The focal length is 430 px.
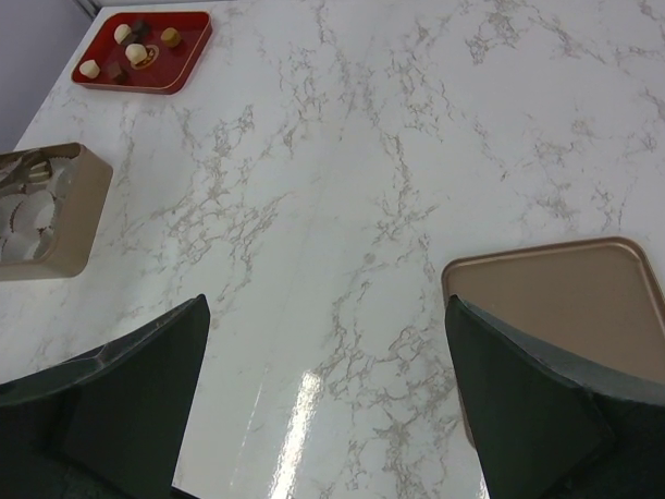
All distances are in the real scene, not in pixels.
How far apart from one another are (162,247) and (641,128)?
57.6 cm

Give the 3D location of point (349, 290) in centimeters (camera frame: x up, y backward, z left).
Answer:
(-4.4, -46.3, -1.9)

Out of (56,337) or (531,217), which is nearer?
(531,217)

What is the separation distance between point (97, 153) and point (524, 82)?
622 millimetres

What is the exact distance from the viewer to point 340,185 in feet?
1.71

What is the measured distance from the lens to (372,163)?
0.52 metres

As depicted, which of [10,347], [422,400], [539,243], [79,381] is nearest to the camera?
[79,381]

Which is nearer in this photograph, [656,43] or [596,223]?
[596,223]

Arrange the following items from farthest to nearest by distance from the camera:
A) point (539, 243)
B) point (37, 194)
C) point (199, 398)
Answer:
point (37, 194) → point (199, 398) → point (539, 243)

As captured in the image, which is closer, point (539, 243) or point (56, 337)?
point (539, 243)

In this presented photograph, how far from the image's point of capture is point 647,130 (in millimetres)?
448

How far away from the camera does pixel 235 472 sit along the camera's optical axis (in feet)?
1.38

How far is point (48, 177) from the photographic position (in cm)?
62.9

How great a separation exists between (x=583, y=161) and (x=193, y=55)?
1.899ft

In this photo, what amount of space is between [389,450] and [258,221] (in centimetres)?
29.8

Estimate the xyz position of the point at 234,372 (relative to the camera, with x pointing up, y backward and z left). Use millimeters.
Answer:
(-133, -461, 107)

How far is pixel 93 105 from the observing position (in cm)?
71.4

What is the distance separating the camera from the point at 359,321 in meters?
0.45

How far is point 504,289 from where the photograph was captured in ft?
1.37

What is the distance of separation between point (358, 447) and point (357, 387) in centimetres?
5.4

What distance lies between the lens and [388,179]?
1.660 ft

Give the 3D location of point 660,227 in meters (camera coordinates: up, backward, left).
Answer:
(0.021, -0.406, -0.315)

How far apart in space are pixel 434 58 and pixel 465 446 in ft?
1.53
